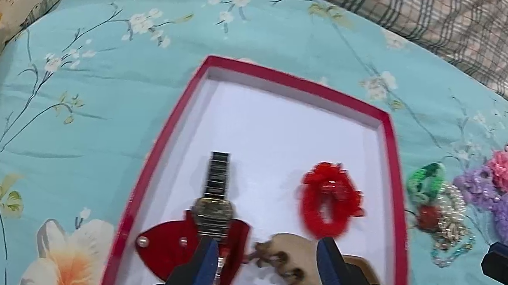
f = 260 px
Operator: To land on the red-rimmed white tray at pixel (392, 171), should the red hair clip at pixel (167, 243) move up or down on screen?
Robot: up
Operator: Taking the red-rimmed white tray at pixel (392, 171) as reference, does the metal watch at pixel (215, 202) lie to the right or left of it in the picture?
Robot: left
Operator: As the camera sees it, how much left or right, up or down, and forward or back does the red scrunchie at pixel (328, 202) need to travel to get to the red-rimmed white tray at pixel (392, 171)? Answer in mm. Use signs: + is right and up and forward.
Robot: 72, 27, 22
Operator: Determine whether the red hair clip at pixel (167, 243) must move left or right to become horizontally centred in the image.
Robot: right
Operator: Looking at this image, is the red scrunchie at pixel (328, 202) too wide for a gripper whose fingers open to 70 millimeters?
Robot: no
